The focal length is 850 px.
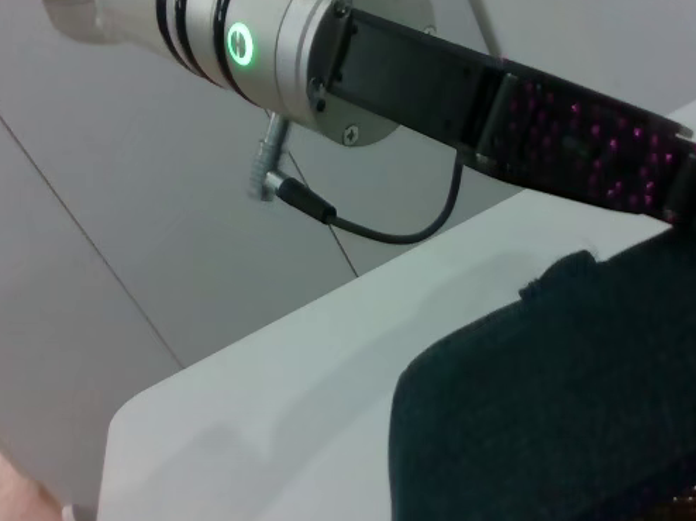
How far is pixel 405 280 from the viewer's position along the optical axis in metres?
0.675

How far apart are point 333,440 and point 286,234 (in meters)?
0.965

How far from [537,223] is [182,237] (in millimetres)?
918

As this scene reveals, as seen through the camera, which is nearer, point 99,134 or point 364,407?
point 364,407

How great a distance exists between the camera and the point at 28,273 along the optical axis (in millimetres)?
1475

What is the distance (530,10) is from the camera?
0.936m

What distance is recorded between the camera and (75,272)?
1484 mm

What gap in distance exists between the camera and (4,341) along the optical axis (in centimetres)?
154.9

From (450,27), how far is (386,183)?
31.7 centimetres

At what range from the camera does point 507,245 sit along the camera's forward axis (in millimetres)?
648

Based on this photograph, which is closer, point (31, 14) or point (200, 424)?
point (200, 424)

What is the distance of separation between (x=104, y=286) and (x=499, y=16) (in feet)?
2.744

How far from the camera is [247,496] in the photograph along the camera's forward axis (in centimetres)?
52.8

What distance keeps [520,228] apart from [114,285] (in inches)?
39.53

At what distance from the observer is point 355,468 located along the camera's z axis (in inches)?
20.00

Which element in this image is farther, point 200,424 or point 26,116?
point 26,116

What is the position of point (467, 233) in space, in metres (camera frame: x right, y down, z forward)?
(0.098, -0.023, 0.695)

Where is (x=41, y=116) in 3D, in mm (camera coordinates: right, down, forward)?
(-464, -219, 1332)

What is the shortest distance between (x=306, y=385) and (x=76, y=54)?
34.13 inches

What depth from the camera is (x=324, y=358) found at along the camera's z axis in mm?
625

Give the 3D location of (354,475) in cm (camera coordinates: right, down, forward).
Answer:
(0.4, 12.7, 50.3)
